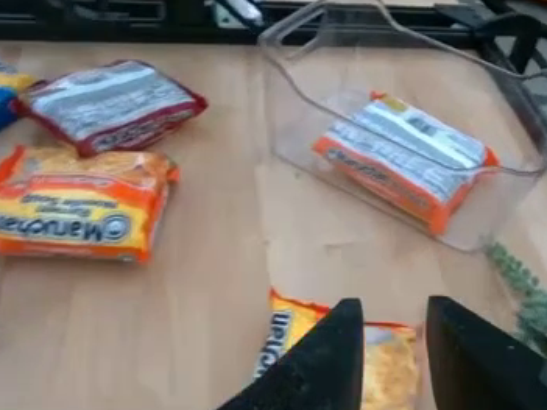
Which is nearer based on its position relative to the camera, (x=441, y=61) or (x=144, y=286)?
(x=144, y=286)

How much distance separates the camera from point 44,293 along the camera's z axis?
37.6 cm

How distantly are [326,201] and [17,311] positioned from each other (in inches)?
9.68

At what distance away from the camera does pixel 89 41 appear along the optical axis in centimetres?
59.9

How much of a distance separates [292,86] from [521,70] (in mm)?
360

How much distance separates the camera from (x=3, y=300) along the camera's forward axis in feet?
1.219

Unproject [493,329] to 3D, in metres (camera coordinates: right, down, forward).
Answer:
(0.038, 0.021, 0.082)

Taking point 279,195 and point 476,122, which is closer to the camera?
point 279,195

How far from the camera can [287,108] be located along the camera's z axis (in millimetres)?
444

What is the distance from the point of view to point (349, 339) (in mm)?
81

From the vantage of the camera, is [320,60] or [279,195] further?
[320,60]

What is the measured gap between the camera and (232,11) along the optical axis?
613mm

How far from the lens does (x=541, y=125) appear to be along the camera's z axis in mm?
511

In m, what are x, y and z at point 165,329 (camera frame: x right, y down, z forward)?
(-0.073, 0.087, 0.358)

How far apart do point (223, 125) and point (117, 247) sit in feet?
0.614

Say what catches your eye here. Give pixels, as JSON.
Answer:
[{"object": "clear bin", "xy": [527, 119]}]

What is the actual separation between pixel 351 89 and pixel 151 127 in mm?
224

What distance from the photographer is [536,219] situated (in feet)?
1.442
